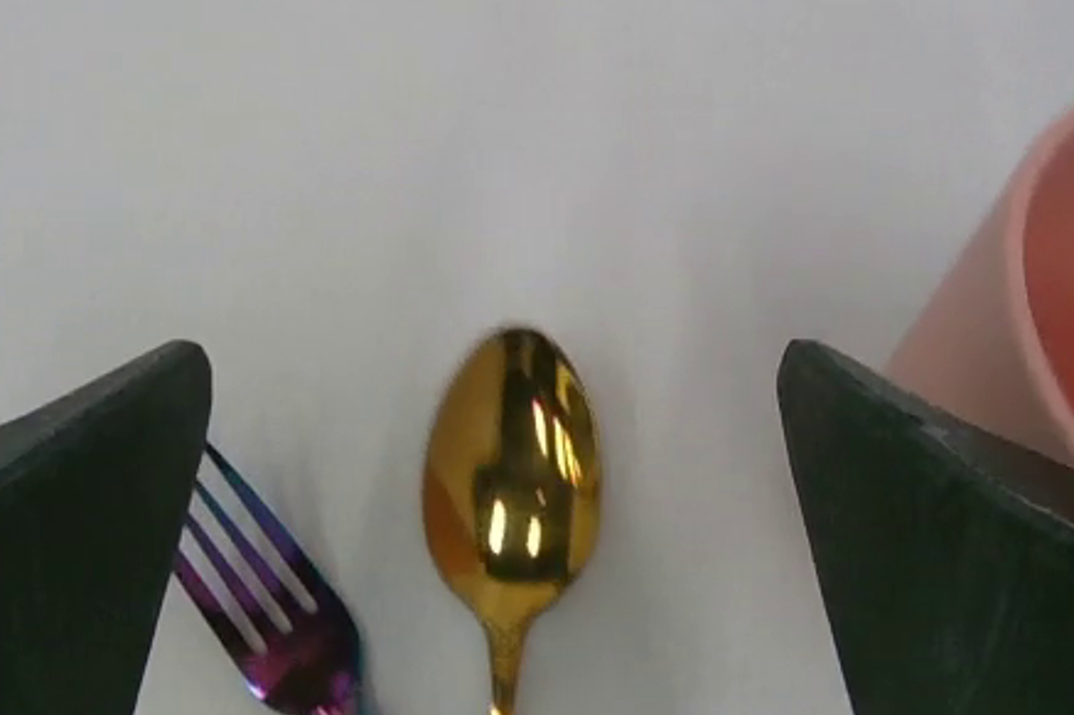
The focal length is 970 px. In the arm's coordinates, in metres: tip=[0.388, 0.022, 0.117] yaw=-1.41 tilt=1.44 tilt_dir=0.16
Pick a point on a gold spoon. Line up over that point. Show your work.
Gold spoon: at (512, 443)
Spot straight below the gripper: (480, 510)
Offset right in the picture ≈ 0.006 m
Offset up in the picture ≈ 0.013 m
Picture right, in the arm's axes = (cos(yaw), sin(yaw)) = (cos(-1.41), sin(-1.41)) = (0.160, -0.987)
Picture up, in the arm's axes = (-sin(yaw), cos(yaw)) = (0.987, 0.160)
Move = offset right * picture right + offset up * picture up = 0.006 * (0.160, -0.987) + 0.013 * (0.987, 0.160) = (0.014, -0.004) m
Goal = tip + move = (0.388, 0.022) + (0.014, -0.004) = (0.402, 0.018) m
Length of the move = sqrt(0.014^2 + (-0.004)^2) = 0.015 m
Lined up already (within 0.02 m)? 0.015 < 0.02, so yes
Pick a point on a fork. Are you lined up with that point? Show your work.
Fork: at (301, 672)
Spot straight below the gripper: (480, 510)
Offset right in the picture ≈ -0.039 m
Offset up in the picture ≈ -0.031 m
Picture right, in the arm's axes = (cos(yaw), sin(yaw)) = (cos(-1.41), sin(-1.41)) = (0.160, -0.987)
Picture up, in the arm's axes = (-sin(yaw), cos(yaw)) = (0.987, 0.160)
Move = offset right * picture right + offset up * picture up = -0.039 * (0.160, -0.987) + (-0.031) * (0.987, 0.160) = (-0.037, 0.034) m
Goal = tip + move = (0.388, 0.022) + (-0.037, 0.034) = (0.351, 0.056) m
Length of the move = sqrt((-0.037)^2 + 0.034^2) = 0.050 m
Lined up (within 0.02 m)? 0.050 >= 0.02, so no
